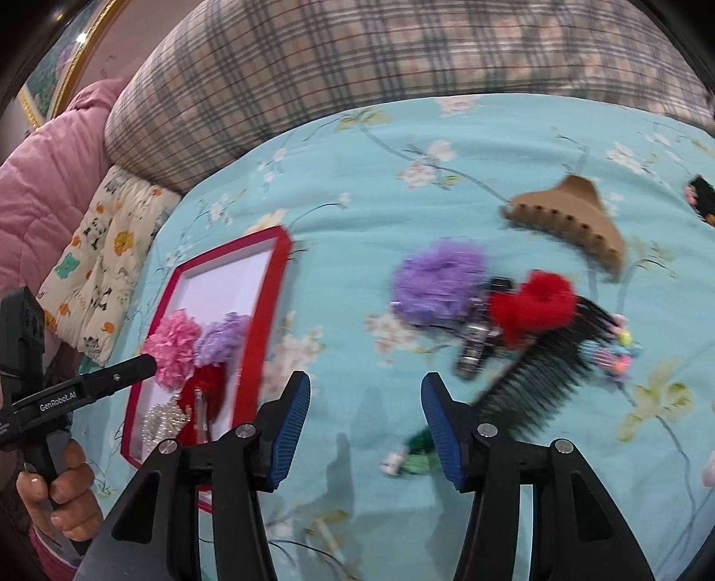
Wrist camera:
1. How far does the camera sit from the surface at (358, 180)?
12 inches
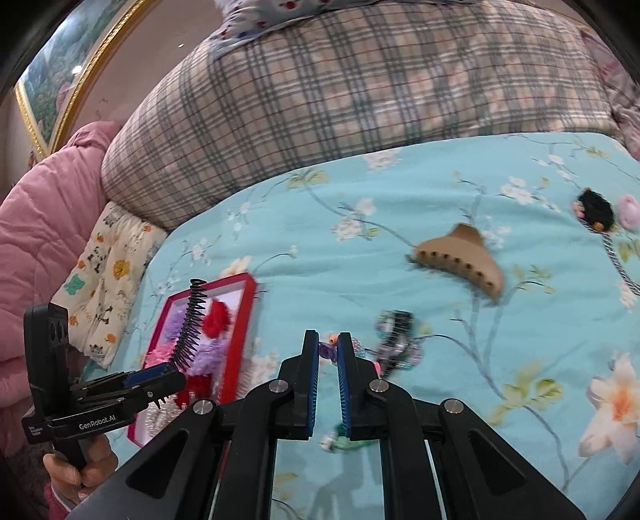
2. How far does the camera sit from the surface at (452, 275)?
10 inches
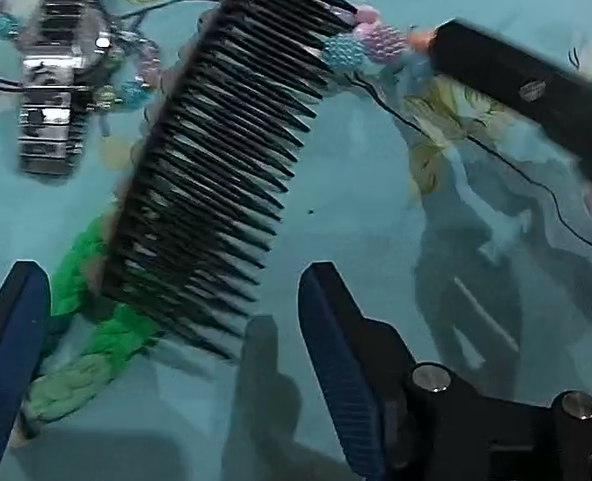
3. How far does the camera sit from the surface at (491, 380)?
7 inches
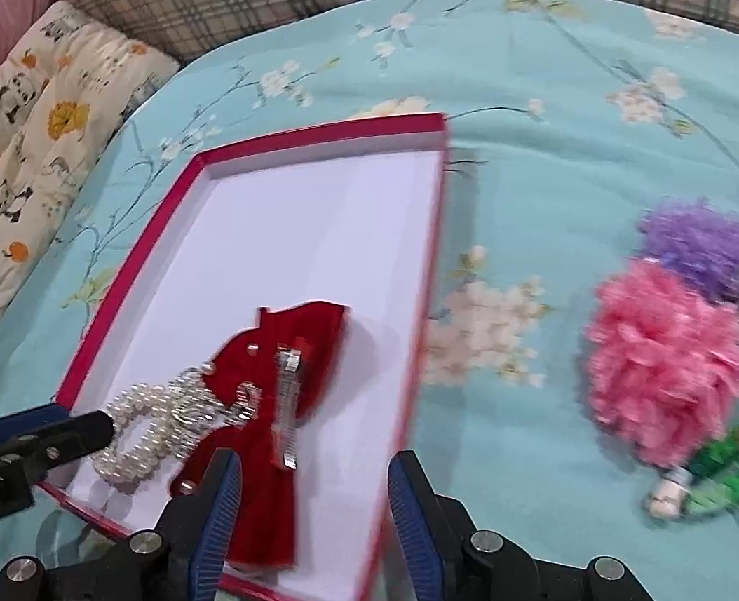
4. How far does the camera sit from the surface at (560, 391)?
7 inches
